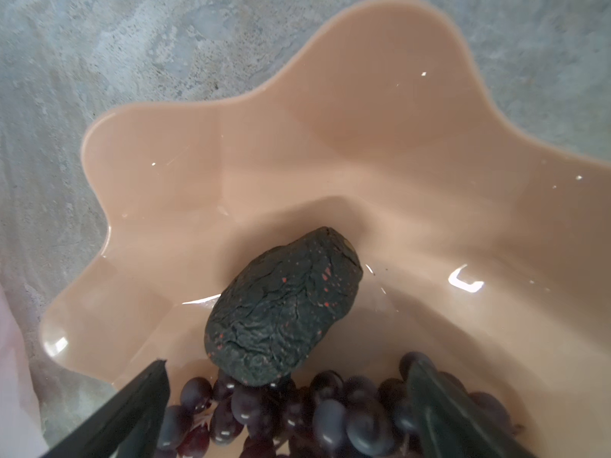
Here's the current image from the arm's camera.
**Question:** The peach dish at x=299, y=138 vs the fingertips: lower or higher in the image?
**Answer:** higher

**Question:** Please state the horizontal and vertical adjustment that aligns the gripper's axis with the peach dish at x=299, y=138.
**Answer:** 0.1 centimetres right, 7.2 centimetres up

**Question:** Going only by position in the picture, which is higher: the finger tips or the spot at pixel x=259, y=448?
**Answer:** the finger tips

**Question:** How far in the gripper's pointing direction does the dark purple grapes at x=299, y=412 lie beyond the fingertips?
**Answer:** around 1.6 centimetres

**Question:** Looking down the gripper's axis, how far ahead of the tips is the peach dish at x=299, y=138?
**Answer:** around 4.6 centimetres

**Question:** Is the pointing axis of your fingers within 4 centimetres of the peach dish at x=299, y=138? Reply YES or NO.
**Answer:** NO

